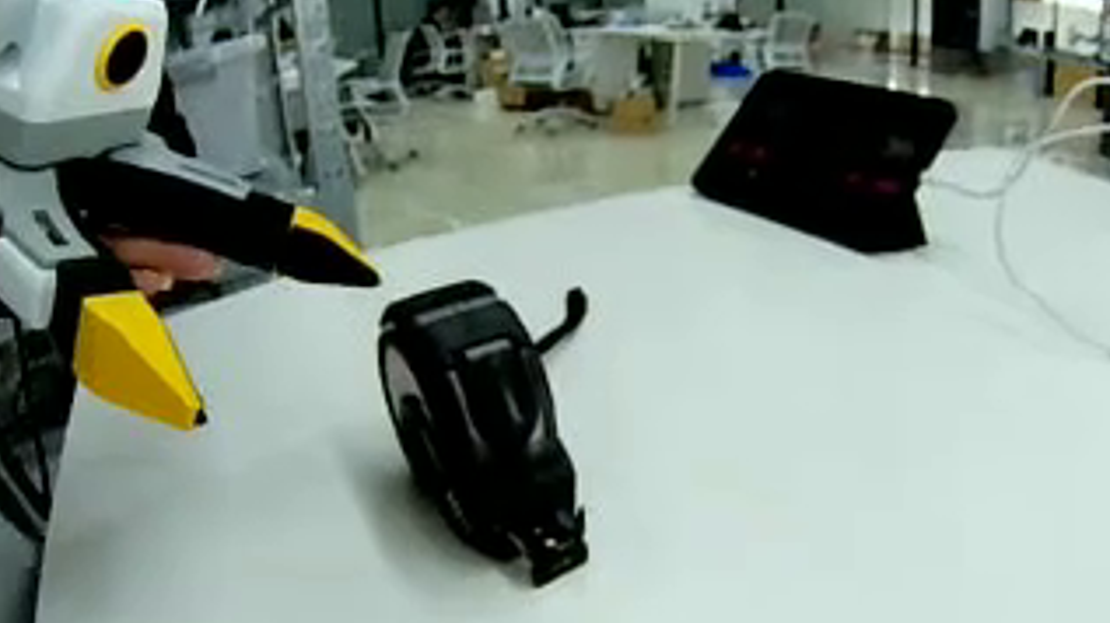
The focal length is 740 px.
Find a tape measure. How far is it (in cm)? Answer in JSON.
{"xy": [477, 411], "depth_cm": 24.6}
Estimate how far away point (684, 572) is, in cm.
25.2
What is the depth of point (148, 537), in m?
0.281
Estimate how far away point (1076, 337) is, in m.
0.387
